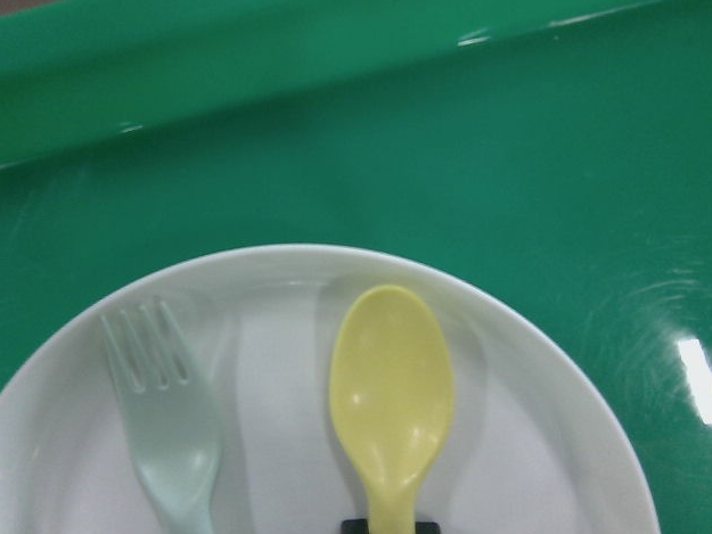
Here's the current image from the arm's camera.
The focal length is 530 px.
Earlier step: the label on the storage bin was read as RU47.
Q: What's the length of the vector from the yellow spoon near x=393, y=391 to the spot at x=493, y=496 (mm)?
A: 42
Q: How far does the yellow spoon near x=393, y=391 lie from the point of view of this shot (mm)?
A: 140
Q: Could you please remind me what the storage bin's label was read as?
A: RU47
Q: In this picture, how far from the camera is the pale grey-green fork near x=160, y=426 (mm)?
A: 146
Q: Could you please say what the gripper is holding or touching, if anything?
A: The yellow spoon's handle
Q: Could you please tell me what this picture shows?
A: The picture shows a yellow spoon and a pale grey-green fork on a white plate, which rests on a glossy green surface.
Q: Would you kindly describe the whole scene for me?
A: A round white plate sits on a shiny green surface with a raised edge along the top. On the plate are a pale grey-green fork at the left and a yellow spoon near the middle, with dark gripper tips on either side of the spoon's handle. A bright reflection shows on the green surface at the right.
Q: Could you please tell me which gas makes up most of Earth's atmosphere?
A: Nitrogen makes up most of Earth's atmosphere.
Q: Depth of the white plate near x=547, y=450 from the viewer (mm)?
A: 145
